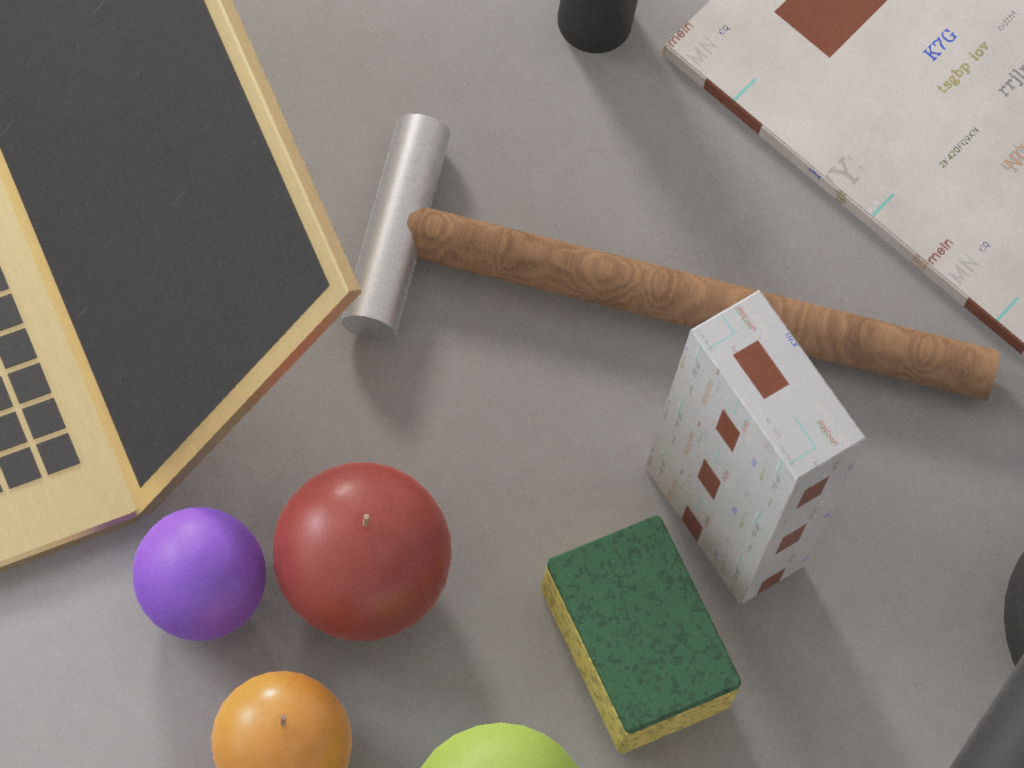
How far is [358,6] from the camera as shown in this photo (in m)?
1.725

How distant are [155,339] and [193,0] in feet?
0.523

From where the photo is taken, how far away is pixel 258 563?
1565 mm

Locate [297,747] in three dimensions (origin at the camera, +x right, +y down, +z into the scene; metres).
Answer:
(-0.094, 0.160, 1.523)

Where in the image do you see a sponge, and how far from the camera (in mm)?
[639, 634], 1573 mm

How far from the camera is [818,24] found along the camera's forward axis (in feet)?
5.676

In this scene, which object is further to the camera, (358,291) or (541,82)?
(541,82)

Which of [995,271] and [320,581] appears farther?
[995,271]

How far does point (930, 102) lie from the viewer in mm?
1719

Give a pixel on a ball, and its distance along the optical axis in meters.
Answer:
(199, 574), 1.546 meters

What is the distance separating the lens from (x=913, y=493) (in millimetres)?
1651

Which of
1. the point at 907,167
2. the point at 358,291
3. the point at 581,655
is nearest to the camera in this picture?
the point at 358,291

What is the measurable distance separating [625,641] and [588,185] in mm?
250

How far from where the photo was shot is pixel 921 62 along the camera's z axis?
172.7cm

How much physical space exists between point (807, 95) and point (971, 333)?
14.4 cm

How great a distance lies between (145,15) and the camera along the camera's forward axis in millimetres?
1551

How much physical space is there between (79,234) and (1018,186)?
18.16 inches

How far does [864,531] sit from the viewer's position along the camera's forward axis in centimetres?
164.2

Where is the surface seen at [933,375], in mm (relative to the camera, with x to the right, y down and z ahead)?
(201, -4, 1653)
